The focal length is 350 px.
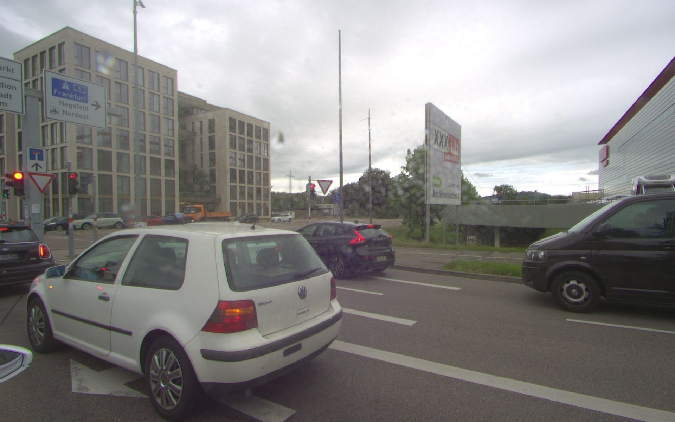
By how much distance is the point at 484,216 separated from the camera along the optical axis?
22.3 metres

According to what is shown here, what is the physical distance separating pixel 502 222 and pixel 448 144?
24.1 feet

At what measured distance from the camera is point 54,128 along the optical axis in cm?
5119

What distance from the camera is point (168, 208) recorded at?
6197cm

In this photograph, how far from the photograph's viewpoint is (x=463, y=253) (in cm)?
1284

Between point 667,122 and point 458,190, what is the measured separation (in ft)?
271

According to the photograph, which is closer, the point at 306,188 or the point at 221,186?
the point at 306,188

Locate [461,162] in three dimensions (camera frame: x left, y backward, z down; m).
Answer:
(-6.80, -19.00, -2.89)

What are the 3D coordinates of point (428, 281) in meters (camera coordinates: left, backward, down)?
(-2.24, -8.59, 1.53)

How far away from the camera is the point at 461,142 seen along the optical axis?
18894 mm

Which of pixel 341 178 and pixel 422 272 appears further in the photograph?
pixel 341 178

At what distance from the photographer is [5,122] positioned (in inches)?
2365

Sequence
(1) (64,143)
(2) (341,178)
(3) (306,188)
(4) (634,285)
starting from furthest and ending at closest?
(1) (64,143) > (2) (341,178) > (3) (306,188) > (4) (634,285)

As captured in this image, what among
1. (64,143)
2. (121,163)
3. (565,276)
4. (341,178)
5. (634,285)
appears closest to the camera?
(634,285)

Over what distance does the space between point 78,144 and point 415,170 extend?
48.0 m

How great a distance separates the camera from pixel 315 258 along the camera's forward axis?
355 centimetres

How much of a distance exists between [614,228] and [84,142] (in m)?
61.5

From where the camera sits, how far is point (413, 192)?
33.0 meters

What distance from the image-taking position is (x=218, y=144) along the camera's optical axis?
7495 cm

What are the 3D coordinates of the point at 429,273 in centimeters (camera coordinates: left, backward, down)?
(-258, -973, 152)

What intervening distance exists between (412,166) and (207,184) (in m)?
58.8

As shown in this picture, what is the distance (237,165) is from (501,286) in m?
74.2

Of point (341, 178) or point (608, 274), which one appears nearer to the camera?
point (608, 274)
